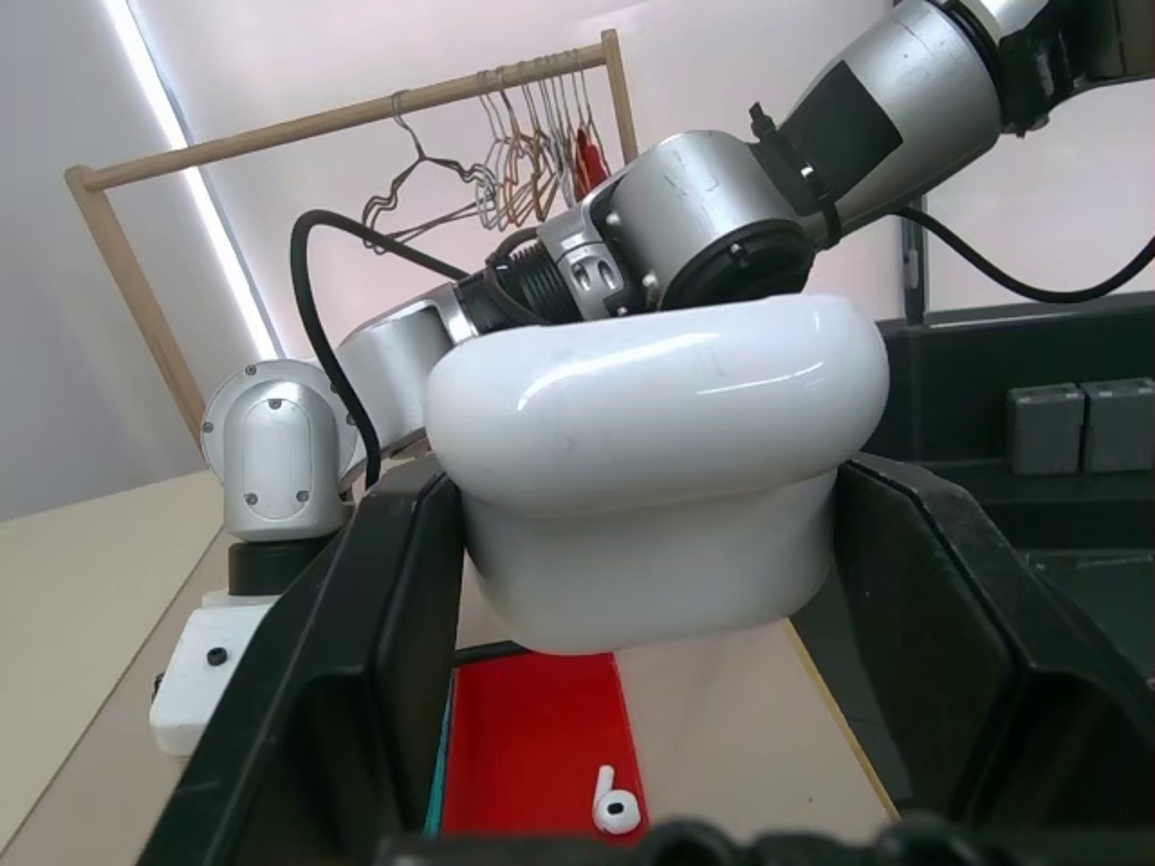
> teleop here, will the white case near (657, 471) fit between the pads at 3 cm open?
no
